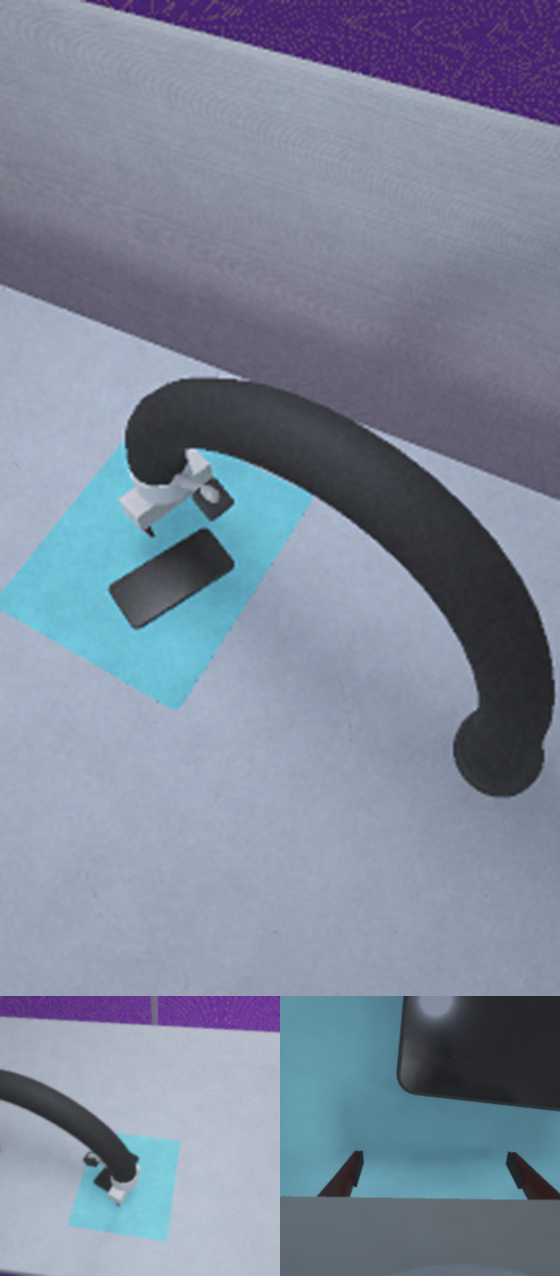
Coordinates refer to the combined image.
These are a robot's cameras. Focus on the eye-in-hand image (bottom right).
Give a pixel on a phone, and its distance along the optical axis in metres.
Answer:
[555,1019], 0.107 metres

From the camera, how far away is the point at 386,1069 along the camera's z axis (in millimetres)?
123

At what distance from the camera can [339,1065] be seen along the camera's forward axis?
122 mm

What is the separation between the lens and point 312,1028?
4.49 inches

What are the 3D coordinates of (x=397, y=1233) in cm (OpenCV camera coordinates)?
(-0.6, 2.7, 7.6)

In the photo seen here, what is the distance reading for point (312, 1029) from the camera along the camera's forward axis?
0.114 meters

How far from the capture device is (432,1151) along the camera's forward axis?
0.145 m

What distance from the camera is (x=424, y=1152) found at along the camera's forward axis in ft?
0.476

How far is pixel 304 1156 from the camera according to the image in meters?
0.145

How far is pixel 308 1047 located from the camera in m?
0.118
